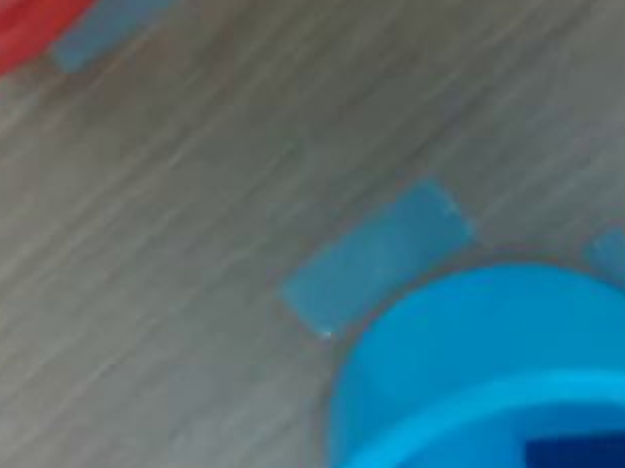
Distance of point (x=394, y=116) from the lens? 26.8 cm.
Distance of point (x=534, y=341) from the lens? 22.8 cm.
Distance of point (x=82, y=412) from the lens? 29.4 cm.
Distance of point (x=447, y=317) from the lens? 25.5 cm.
